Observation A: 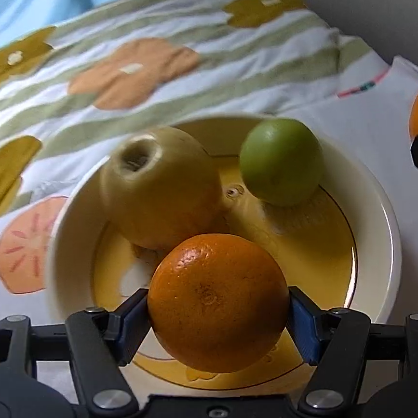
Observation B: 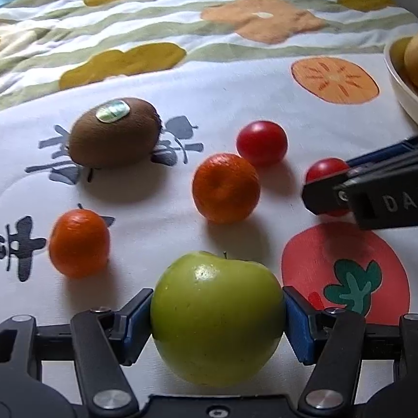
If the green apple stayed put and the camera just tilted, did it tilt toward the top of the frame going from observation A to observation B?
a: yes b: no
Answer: a: yes
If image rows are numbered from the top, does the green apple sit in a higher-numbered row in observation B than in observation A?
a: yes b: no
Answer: a: yes
